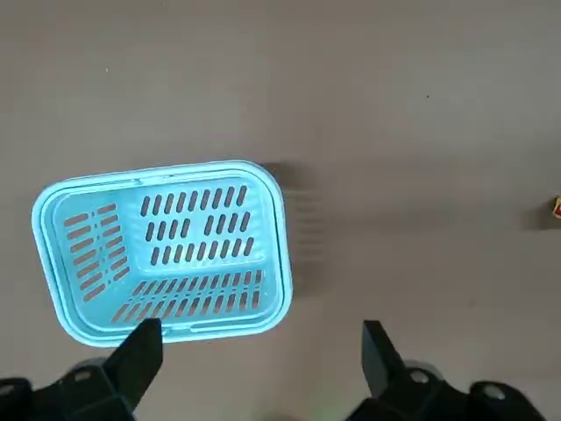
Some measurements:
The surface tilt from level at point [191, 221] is 4°.
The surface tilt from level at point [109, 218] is 84°.
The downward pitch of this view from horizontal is 78°.
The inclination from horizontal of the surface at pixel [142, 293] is 86°.
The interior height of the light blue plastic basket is 7.0 inches.
